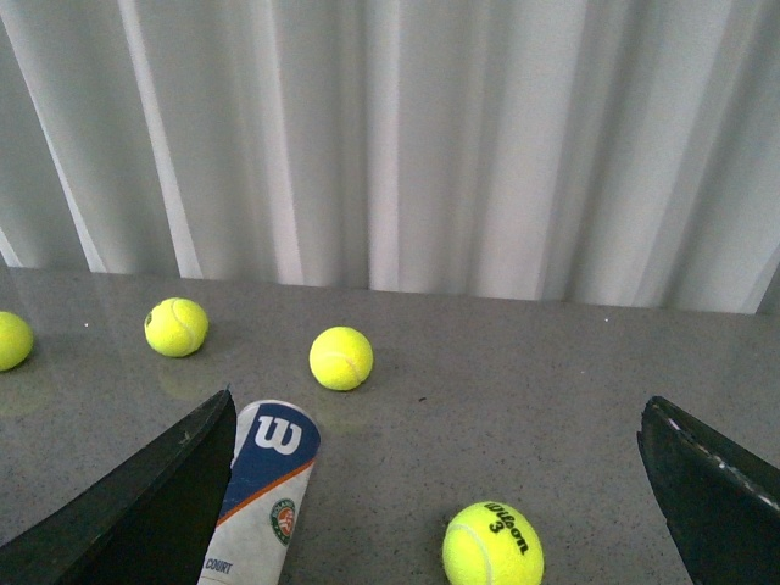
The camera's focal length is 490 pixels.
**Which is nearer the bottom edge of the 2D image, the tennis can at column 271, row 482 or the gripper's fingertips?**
The tennis can at column 271, row 482 is nearer the bottom of the 2D image than the gripper's fingertips.

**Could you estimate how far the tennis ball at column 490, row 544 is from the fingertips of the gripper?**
About 10.2 inches straight-line.

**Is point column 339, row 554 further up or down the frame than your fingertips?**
Point column 339, row 554 is further down in the frame.

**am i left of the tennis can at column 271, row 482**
No

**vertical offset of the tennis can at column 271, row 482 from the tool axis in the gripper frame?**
The gripper should go 8.7 inches down.

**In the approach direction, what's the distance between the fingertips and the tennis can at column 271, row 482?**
That'd be 6.3 inches.

